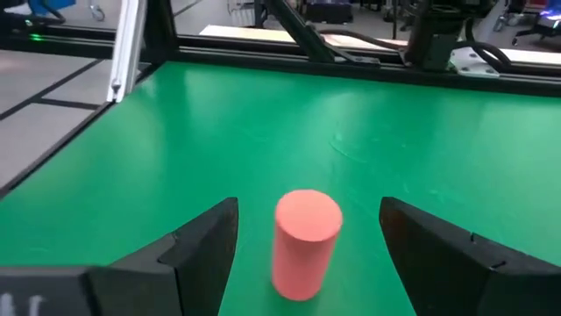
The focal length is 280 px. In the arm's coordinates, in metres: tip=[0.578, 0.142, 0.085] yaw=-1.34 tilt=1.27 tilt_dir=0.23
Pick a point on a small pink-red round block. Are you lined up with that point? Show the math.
Small pink-red round block: at (305, 241)
Where the gripper would land if it went straight down: (308, 228)
Offset right in the image ≈ -0.001 m
Offset up in the image ≈ -0.005 m
Image right, in the arm's axes = (cos(yaw), sin(yaw)) = (cos(-1.34), sin(-1.34)) = (0.229, -0.973)
Image up, in the arm's axes = (-sin(yaw), cos(yaw)) = (0.973, 0.229)
Move = offset right × image right + offset up × image up = -0.001 × (0.229, -0.973) + (-0.005) × (0.973, 0.229) = (-0.005, 0.000) m
Target = tip + move = (0.578, 0.142) + (-0.005, 0.000) = (0.573, 0.142) m
Distance to move = √((-0.005)² + 0.000²) = 0.005 m
Lined up (within 0.02 m)? 0.005 < 0.02, so yes
